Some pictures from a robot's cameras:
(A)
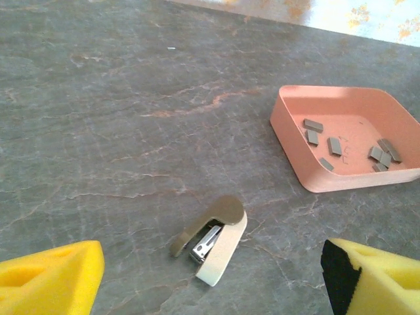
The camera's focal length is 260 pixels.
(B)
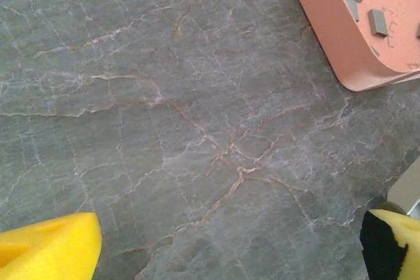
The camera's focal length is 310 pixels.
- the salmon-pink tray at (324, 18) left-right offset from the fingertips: 71 mm to the right
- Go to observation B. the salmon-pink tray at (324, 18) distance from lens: 234 mm
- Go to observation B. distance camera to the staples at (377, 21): 274 mm
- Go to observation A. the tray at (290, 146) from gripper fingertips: 215 mm
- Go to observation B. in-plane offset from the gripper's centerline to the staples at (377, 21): 131 mm to the right; 26 mm up
